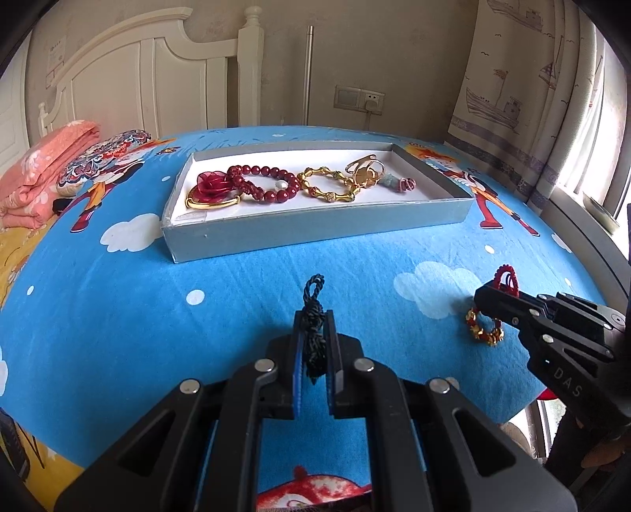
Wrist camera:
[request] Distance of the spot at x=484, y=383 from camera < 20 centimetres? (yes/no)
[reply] Yes.
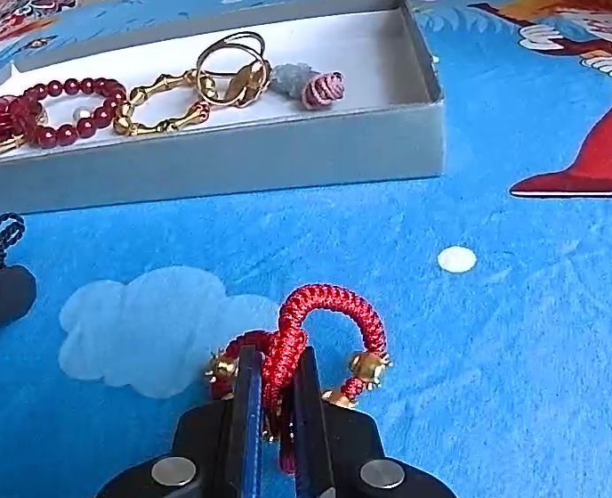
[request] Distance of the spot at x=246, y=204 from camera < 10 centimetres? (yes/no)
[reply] No.
